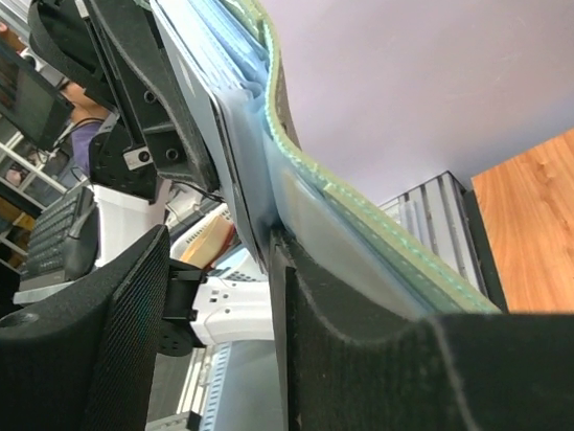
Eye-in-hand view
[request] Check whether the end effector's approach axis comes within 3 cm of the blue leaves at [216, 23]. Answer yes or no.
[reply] no
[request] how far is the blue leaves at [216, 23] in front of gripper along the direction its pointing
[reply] around 0.9 in
